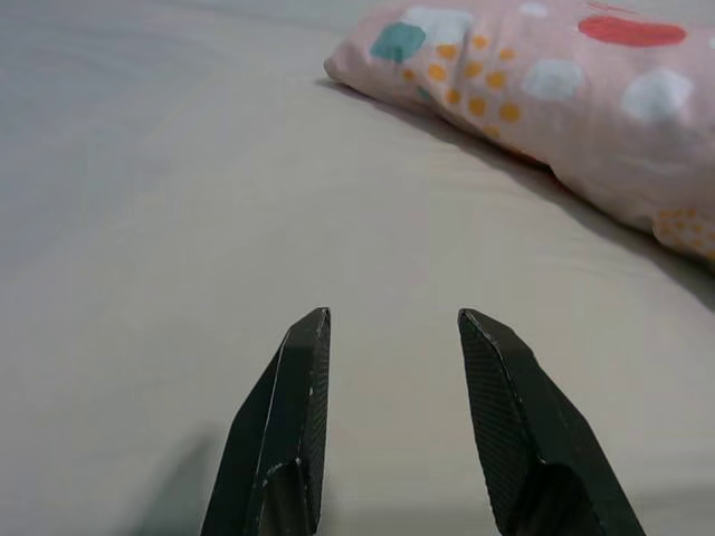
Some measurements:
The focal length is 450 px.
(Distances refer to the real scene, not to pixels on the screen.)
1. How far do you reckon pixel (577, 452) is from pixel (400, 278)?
20.7 cm.
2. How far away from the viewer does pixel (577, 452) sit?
6.8 cm.
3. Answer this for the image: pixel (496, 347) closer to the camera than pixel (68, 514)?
Yes.
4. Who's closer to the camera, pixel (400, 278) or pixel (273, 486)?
Pixel (273, 486).
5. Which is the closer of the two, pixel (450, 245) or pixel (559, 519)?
Pixel (559, 519).
